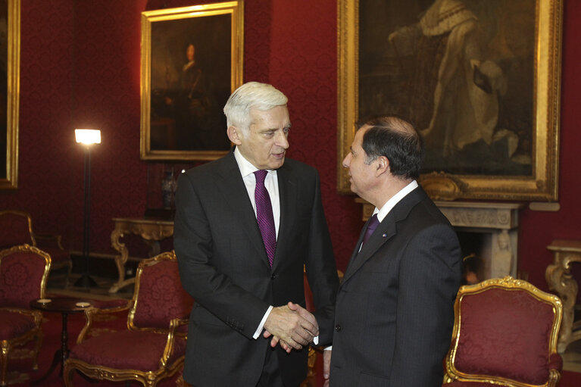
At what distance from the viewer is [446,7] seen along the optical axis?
21.8ft

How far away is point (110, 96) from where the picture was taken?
8.99 m

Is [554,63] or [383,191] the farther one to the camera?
[554,63]

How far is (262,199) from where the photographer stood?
2.40 m

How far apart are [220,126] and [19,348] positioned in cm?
382

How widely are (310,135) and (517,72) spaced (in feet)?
8.22

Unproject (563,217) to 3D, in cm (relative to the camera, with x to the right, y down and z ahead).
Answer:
(282, 25, 632)

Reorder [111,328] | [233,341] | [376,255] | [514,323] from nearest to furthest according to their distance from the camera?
1. [376,255]
2. [233,341]
3. [514,323]
4. [111,328]

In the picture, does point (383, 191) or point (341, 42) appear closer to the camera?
point (383, 191)

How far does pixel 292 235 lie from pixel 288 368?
0.51 metres

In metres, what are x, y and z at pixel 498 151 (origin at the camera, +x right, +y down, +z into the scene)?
(2.20, -0.44, 6.46)

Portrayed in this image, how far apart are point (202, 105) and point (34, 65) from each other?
8.45 feet

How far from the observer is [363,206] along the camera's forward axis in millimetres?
7004

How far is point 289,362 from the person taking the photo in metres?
2.37

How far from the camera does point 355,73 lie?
23.5 ft

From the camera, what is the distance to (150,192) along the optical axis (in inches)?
342

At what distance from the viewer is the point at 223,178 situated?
2373mm

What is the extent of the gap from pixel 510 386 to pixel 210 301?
1952mm

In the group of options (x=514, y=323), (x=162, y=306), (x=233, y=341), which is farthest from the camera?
(x=162, y=306)

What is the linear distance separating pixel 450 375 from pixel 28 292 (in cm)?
334

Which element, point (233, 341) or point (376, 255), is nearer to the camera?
point (376, 255)

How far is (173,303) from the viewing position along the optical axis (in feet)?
14.0

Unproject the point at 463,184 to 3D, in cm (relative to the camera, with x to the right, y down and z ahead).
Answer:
(187, -10, 663)
